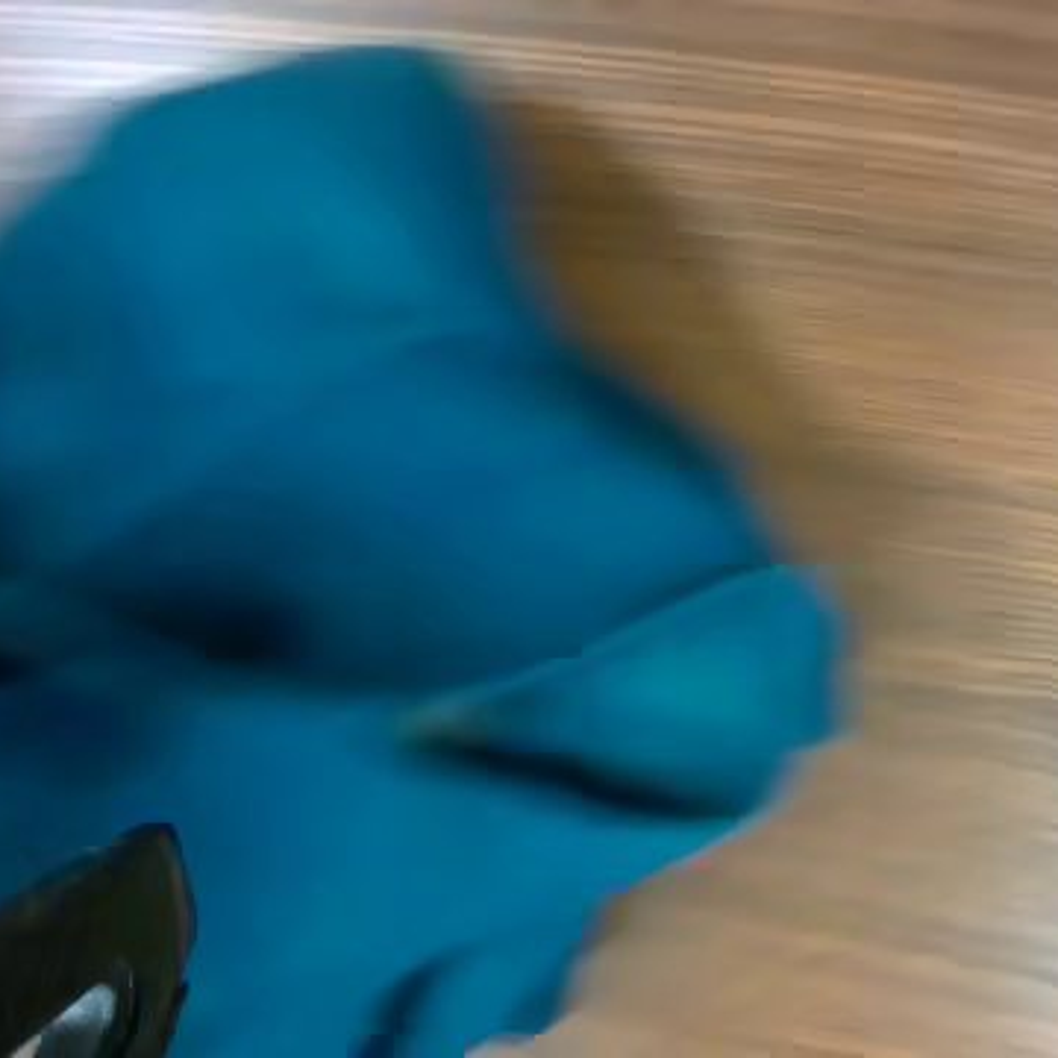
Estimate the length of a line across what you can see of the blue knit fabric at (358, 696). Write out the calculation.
Physical size ~ 27.3 cm
Edges: (21, 212), (563, 989)
Apparent size = sqrt((563 - 21)**2 + (989 - 212)**2) = 947 px
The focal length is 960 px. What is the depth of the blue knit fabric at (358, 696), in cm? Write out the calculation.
Depth = focal length * physical size / apparent size = 960 * 27.3 / 947 = 27.7 cm
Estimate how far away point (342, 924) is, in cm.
27.6
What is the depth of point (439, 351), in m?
0.256
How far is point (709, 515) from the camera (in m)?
0.256
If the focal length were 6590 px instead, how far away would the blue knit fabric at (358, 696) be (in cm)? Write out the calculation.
Depth = focal length * physical size / apparent size = 6590 * 27.3 / 947 = 190.0 cm
